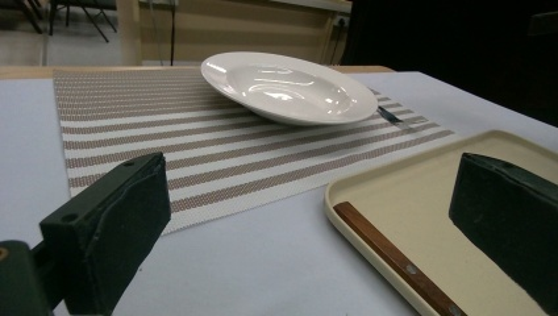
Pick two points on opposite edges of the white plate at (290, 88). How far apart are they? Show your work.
Real size ≈ 20.0 cm
Opposite edges: (200, 69), (376, 110)
Size in the image = √((376 − 200)² + (110 − 69)²) = 181 px
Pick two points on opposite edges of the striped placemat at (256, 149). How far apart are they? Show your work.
Real size ≈ 35.7 cm
Opposite edges: (65, 153), (419, 146)
Size in the image = √((419 − 65)² + (153 − 146)²) = 354 px
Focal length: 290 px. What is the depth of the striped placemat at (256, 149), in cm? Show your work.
Depth = focal length × real size ÷ size in the image = 290 × 35.7 ÷ 354 = 29.2 cm
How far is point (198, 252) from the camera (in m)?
0.17
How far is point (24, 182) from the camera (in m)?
0.18
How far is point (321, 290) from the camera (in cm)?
16.0
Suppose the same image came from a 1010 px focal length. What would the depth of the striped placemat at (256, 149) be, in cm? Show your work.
Depth = focal length × real size ÷ size in the image = 1010 × 35.7 ÷ 354 = 101.9 cm
